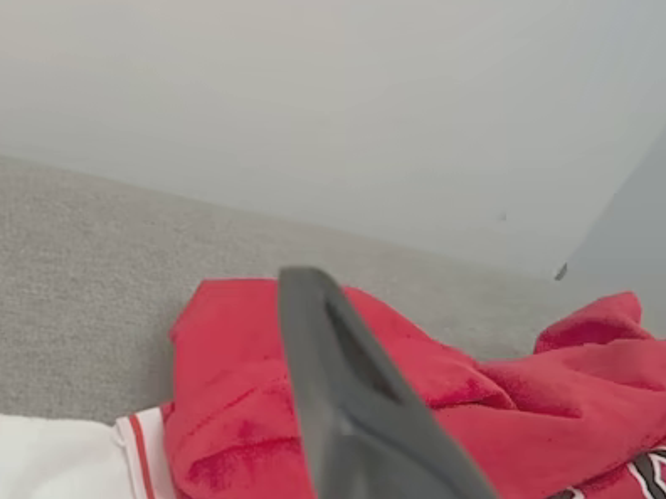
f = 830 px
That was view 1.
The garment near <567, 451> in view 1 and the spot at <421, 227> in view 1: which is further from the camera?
the spot at <421, 227> in view 1
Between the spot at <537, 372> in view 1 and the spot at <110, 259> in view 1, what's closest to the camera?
the spot at <537, 372> in view 1
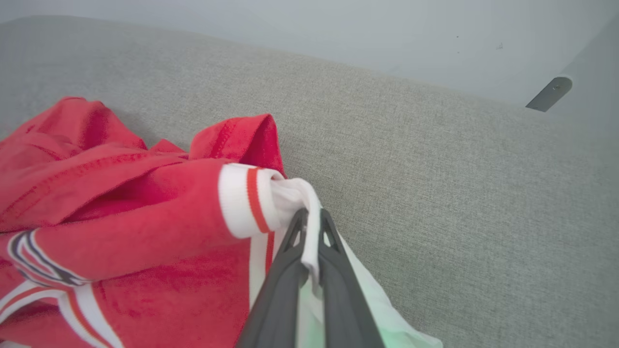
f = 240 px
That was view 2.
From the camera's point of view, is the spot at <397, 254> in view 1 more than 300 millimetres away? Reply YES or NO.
YES
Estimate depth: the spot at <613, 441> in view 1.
316 millimetres
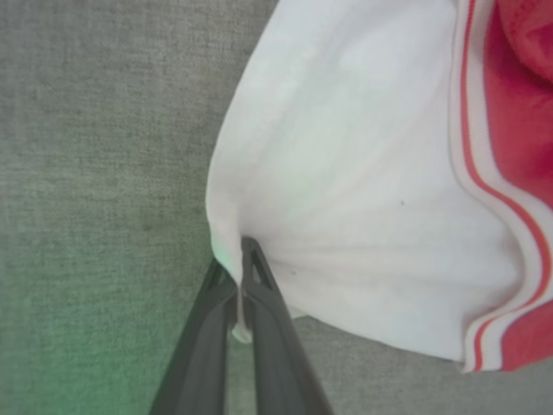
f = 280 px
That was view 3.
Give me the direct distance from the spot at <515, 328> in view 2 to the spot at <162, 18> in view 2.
708 millimetres
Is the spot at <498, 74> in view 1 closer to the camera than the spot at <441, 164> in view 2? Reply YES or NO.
NO
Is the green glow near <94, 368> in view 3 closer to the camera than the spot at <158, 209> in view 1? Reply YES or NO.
YES
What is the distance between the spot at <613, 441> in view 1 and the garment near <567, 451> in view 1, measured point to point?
20 millimetres
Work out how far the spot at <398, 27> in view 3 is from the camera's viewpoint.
92 millimetres
